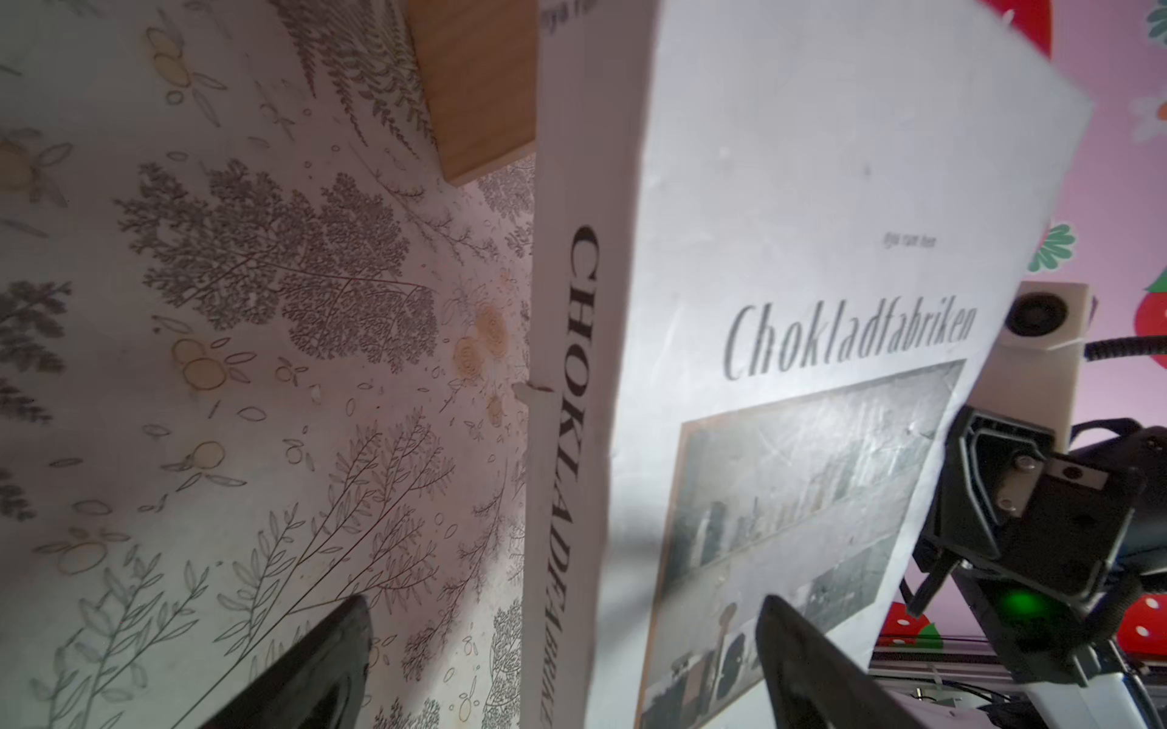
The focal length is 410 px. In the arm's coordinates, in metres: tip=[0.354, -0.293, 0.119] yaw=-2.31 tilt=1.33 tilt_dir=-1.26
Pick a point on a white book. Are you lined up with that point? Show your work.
White book: pixel (789, 189)
Spot straight below the gripper: (563, 619)
Error right in the image ≈ -0.034 m (measured in the arm's xy plane; from this camera angle, the point appears right of the landing spot)
Error up in the image ≈ 0.062 m
Image right, in the arm's axes = (cos(yaw), sin(yaw)) = (cos(-2.31), sin(-2.31)) = (-0.674, -0.739)
Image up, in the arm's axes = (-sin(yaw), cos(yaw)) = (0.739, -0.674)
Move = error right × image right + error up × image up = -0.034 × (-0.674, -0.739) + 0.062 × (0.739, -0.674) = (0.069, -0.017) m
New position = tip + move = (0.354, -0.293) + (0.069, -0.017) = (0.423, -0.310) m
Distance to move = √(0.069² + (-0.017)²) = 0.071 m
Lined up (within 0.02 m)? 0.071 ≥ 0.02, so no
